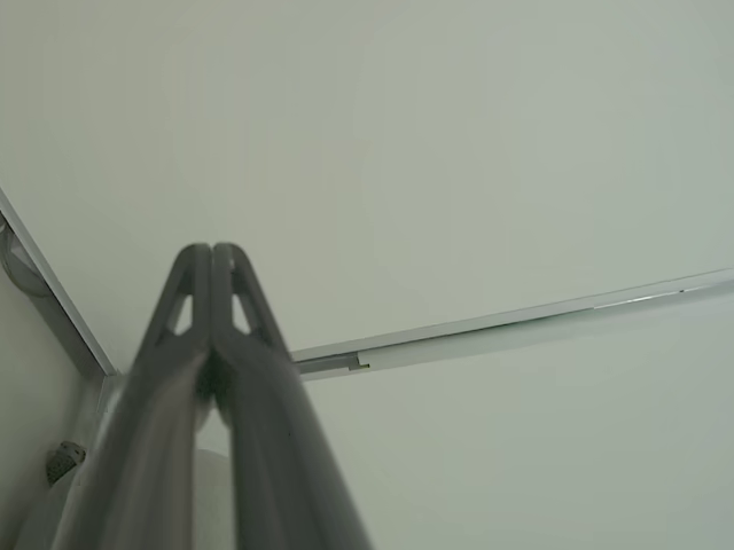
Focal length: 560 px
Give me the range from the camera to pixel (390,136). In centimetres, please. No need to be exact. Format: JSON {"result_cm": 72}
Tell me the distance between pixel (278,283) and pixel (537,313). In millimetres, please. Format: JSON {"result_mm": 396}
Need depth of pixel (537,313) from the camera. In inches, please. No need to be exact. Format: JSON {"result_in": 37}
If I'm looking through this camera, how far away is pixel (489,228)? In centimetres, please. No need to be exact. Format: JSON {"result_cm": 83}
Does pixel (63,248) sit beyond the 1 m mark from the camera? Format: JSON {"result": false}
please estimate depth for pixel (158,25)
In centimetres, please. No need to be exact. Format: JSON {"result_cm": 59}
